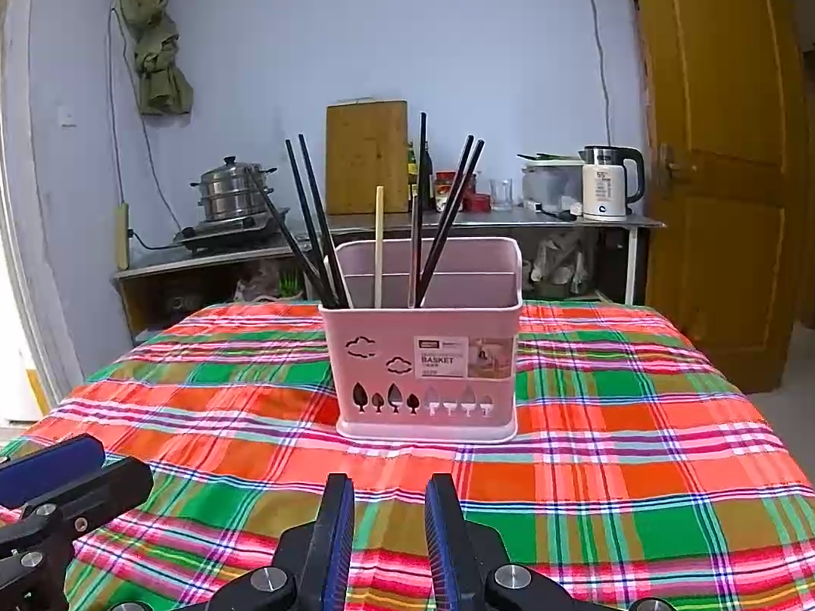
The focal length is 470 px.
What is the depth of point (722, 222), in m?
1.294
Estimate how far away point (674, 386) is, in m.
0.374
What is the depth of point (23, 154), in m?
0.940
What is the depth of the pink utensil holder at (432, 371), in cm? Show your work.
True size ≈ 13.8 cm
Edge pixels: (326, 339), (516, 339)
Apparent size = 516 - 326 = 190 px
Distance from the camera = focal length × true size / apparent size = 470 × 13.8 / 190 = 34.1 cm
